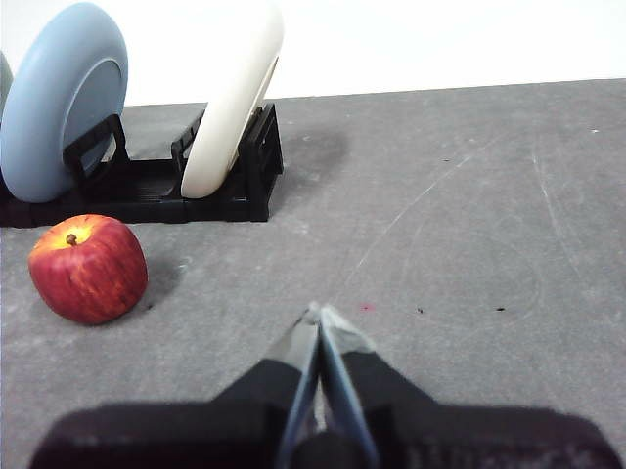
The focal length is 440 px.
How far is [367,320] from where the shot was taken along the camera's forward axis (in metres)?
0.300

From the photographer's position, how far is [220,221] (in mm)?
426

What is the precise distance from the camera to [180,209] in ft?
1.378

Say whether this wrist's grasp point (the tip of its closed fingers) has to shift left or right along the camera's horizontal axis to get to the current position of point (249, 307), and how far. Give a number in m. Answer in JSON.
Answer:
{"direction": "left", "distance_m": 0.051}

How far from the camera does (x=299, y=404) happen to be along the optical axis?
89 mm

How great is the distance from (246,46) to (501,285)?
0.255 meters

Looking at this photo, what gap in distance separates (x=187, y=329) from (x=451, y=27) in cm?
61.4

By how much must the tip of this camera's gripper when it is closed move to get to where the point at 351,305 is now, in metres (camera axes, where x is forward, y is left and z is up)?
(0.180, -0.022, -0.026)

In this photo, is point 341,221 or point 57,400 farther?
point 341,221

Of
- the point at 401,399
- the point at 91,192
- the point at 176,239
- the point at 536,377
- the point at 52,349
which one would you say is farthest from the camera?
the point at 91,192

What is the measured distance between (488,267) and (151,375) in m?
0.250

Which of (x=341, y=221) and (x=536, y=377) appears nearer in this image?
(x=536, y=377)

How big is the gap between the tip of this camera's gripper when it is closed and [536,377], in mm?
180

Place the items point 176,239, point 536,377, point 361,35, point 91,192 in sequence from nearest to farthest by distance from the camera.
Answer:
point 536,377 < point 176,239 < point 91,192 < point 361,35

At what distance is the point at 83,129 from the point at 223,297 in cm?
23.5

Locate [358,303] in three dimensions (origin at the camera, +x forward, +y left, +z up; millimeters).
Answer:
(316, -27, -50)

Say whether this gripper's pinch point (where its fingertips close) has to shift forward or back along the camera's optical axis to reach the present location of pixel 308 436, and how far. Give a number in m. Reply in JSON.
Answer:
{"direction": "forward", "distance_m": 0.077}

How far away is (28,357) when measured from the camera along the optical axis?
29.4cm

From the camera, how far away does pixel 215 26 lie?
0.705 m

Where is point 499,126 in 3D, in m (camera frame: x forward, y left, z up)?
(0.570, -0.230, 0.138)

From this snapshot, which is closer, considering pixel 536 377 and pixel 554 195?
pixel 536 377

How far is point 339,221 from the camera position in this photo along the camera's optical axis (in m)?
0.410

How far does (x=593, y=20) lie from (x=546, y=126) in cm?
24.9

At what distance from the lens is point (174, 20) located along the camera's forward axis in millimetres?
704

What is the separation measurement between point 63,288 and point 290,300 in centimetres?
14.8

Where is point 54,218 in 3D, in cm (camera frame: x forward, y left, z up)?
(43.6, 26.2, 1.5)

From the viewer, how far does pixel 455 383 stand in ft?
0.832
